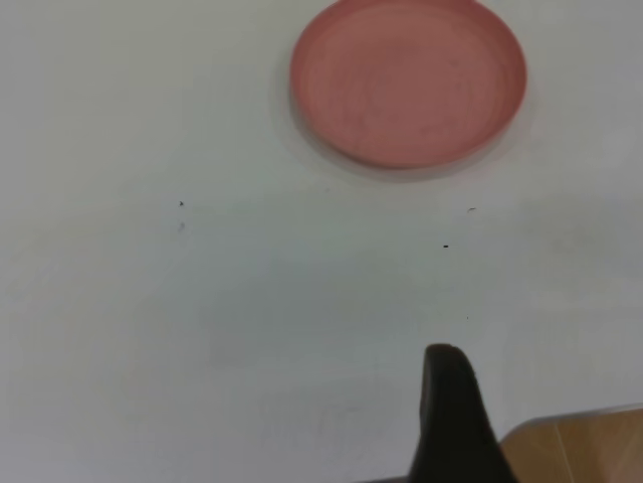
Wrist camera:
Input: If I'm looking through this camera, how far away is the pink plate at (407, 81)? Answer in a sentence.
Output: Its depth is about 53.5 cm.
Input: If I'm looking through this camera, how far away is the point at (114, 146)? Answer in a sentence.
Output: Its depth is about 51.9 cm.
Input: If I'm looking through this camera, how far away is the point at (610, 439)? Answer in a sentence.
Output: Its depth is about 40.5 cm.
